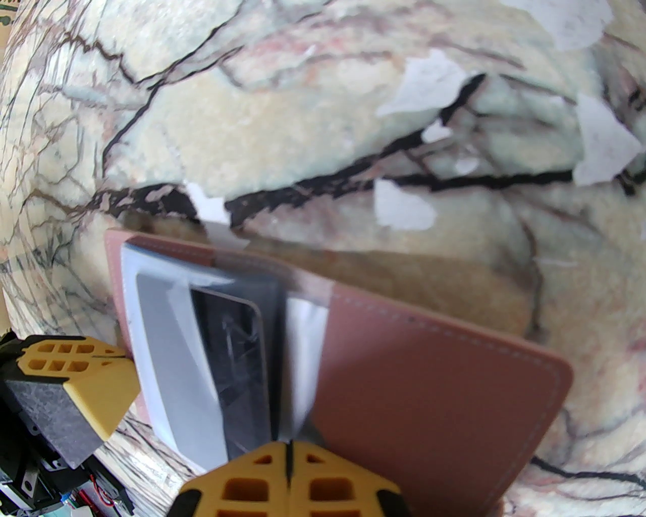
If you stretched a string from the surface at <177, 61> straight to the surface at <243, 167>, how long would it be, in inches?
About 2.0 in.
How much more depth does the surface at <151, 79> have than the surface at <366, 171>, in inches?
1.2 in.
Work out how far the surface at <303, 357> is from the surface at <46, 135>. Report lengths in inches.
They're about 8.7 in apart.
